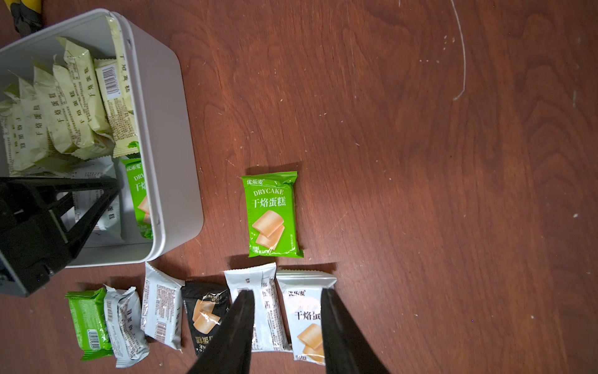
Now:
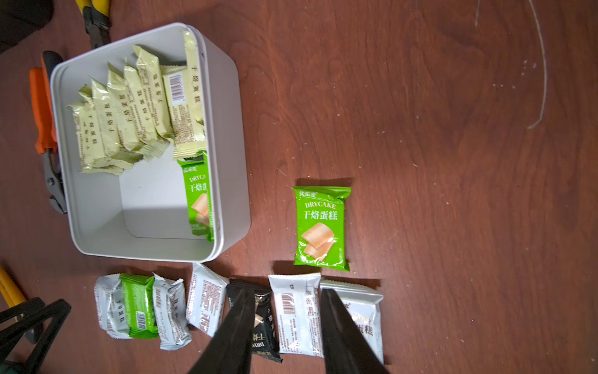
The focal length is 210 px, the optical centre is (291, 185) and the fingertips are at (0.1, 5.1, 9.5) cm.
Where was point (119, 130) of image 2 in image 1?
[49, 132]
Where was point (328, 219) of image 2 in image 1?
[277, 206]
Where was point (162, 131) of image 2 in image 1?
[95, 126]
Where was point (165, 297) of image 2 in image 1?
[116, 309]
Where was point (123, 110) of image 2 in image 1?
[53, 110]
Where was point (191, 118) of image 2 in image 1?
[127, 111]
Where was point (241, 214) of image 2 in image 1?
[189, 209]
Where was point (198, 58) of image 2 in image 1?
[124, 44]
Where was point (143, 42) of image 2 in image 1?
[69, 34]
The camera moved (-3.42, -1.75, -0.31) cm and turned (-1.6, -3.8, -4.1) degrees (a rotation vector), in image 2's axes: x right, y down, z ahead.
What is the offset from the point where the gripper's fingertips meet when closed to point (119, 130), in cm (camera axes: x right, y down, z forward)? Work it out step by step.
Match in image 1: (49, 132)
Lens distortion: small
With the camera's turn undone = (49, 132) rotated by (1.6, 3.8, 4.1) degrees = (82, 114)
Parallax in x = 82 - 119 = -37 px
Pixels from centre = 82 - 291 = -209 px
Depth = (focal length · move right - pixels from centre · move ahead) / parallax = (210 · (-3.42) - (-209) · (-0.31)) / (-37) = (-718.2 - 64.79) / (-37) = -782.99 / (-37) = 21.2 cm
Right of the camera ≈ -17.4 cm
Down from the camera ≈ -5.1 cm
Offset = (right, down, depth) - fingertips = (-17.4, -5.1, 21.2) - (0.1, 5.1, 9.5) = (-17.5, -10.2, 11.7) cm
Between the fingers? no
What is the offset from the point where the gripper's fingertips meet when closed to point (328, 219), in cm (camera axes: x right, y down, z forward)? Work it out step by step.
Match in image 1: (277, 206)
Lens distortion: small
With the camera's turn undone = (277, 206) rotated by (1.6, 3.8, 4.1) degrees = (290, 199)
Parallax in x = 290 - 328 = -38 px
Pixels from centre = 290 - 291 = -1 px
Depth = (focal length · move right - pixels from centre · move ahead) / parallax = (210 · (-3.42) - (-1) · (-0.31)) / (-38) = (-718.2 - 0.31) / (-38) = -718.51 / (-38) = 18.9 cm
Right of the camera ≈ 3.3 cm
Down from the camera ≈ 2.9 cm
Offset = (right, down, depth) - fingertips = (3.3, 2.9, 18.9) - (0.1, 5.1, 9.5) = (3.2, -2.2, 9.4) cm
Between the fingers? no
